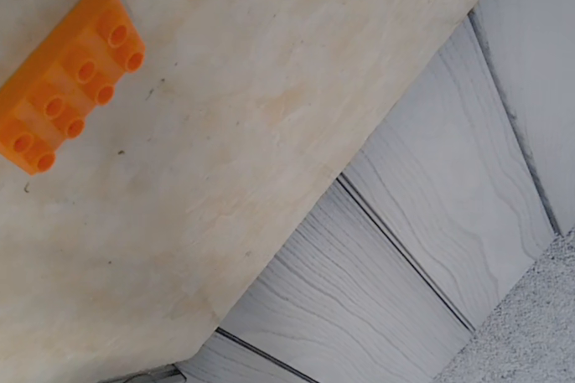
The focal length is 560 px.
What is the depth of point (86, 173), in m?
0.26
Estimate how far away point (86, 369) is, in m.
0.44
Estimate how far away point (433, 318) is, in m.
0.66
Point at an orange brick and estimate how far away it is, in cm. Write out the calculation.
Pixel: (66, 79)
Opposite edges: (1, 154), (127, 14)
Size in pixels = sqrt((127 - 1)^2 + (154 - 14)^2) = 188 px
Actual size ≈ 6.3 cm
Depth = focal length * actual size / size in pixels = 560 * 6.3 / 188 = 18.8 cm
